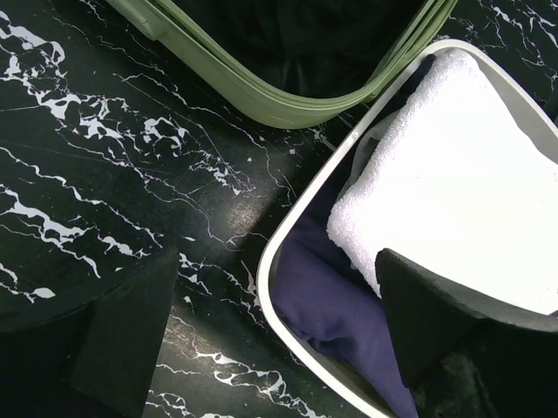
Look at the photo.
### Forward gap along the approach axis between gripper tips and the grey garment at [375, 134]? No need to be exact. Spell it out.
seven inches

### The grey garment at [375, 134], left of the hand or right of it?
right

### From the wrist camera view, is the towel at [454, 192] on the gripper's left side?
no

